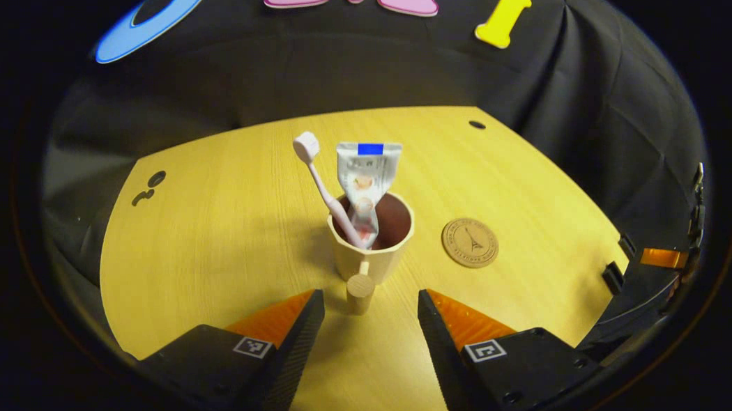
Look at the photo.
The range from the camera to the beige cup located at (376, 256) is 186 mm.
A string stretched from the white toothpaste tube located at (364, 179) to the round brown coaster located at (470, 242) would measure 209 mm.
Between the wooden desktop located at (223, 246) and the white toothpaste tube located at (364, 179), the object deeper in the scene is the wooden desktop.
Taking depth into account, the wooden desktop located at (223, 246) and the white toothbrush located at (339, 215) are 203 mm apart.
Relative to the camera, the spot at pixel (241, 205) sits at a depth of 311 mm.
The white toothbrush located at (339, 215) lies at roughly 181 mm from the camera.
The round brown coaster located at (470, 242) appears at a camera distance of 296 mm.
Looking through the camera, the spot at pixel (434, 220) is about 324 mm away.
